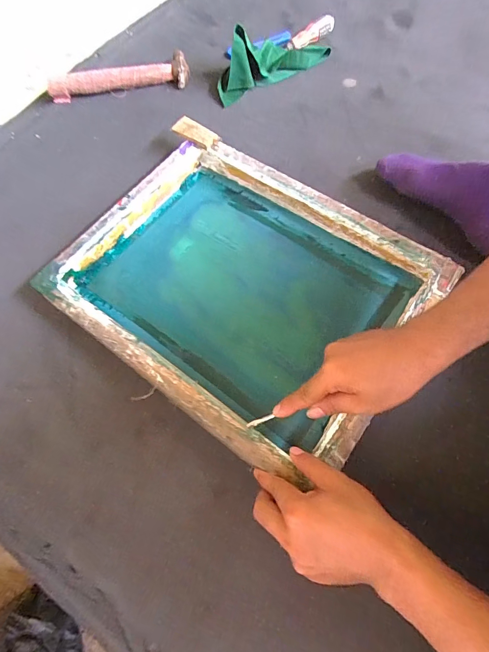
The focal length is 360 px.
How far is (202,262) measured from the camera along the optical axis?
53.5 centimetres

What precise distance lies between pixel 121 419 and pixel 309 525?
0.826ft

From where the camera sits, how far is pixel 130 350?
447 mm

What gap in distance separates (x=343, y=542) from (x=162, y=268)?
0.409 meters

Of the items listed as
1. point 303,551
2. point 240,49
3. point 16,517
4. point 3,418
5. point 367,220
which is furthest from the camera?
point 240,49

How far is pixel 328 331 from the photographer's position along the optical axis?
48.8 cm

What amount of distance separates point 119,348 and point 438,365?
1.158 feet

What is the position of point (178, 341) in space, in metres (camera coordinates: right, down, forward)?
(-0.090, 0.021, 0.488)

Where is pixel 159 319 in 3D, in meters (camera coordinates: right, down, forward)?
(-0.118, -0.009, 0.500)

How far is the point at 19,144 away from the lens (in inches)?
25.07

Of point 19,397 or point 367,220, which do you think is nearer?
point 19,397

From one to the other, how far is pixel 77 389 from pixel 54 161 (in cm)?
41.8

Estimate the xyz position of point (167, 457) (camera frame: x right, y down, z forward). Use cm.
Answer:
(-9.0, 15.4, 42.4)

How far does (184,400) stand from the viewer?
423 millimetres

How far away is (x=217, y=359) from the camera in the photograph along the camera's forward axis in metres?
0.478

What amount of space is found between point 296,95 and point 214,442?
0.602 metres

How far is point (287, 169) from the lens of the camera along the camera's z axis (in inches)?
23.58

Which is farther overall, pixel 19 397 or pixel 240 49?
pixel 240 49

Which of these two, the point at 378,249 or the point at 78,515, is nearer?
the point at 78,515

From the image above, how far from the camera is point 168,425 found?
1.440 feet

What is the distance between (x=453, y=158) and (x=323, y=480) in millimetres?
571

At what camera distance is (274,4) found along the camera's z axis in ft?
2.455

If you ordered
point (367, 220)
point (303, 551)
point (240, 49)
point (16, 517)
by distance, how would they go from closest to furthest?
point (303, 551) → point (16, 517) → point (367, 220) → point (240, 49)
